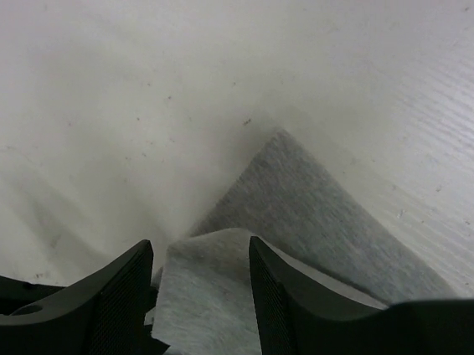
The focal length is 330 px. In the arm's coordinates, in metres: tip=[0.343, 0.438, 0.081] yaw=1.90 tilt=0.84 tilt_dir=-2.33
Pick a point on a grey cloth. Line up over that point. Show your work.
Grey cloth: pixel (286, 200)
Spot straight below the gripper: (213, 238)
Error right in the picture ≈ 0.025 m
Error up in the picture ≈ 0.015 m
Picture right, in the arm's axes = (cos(yaw), sin(yaw)) = (cos(1.90), sin(1.90)) = (-0.323, 0.946)
Picture up, in the arm's axes = (-sin(yaw), cos(yaw)) = (-0.946, -0.323)
Move = error right × picture right + error up × picture up = 0.025 × (-0.323, 0.946) + 0.015 × (-0.946, -0.323) = (-0.022, 0.019) m
New position = tip + move = (0.343, 0.438) + (-0.022, 0.019) = (0.321, 0.457) m
Distance to move = √((-0.022)² + 0.019²) = 0.029 m
Lined up before moving (within 0.02 m)? 0.029 ≥ 0.02, so no
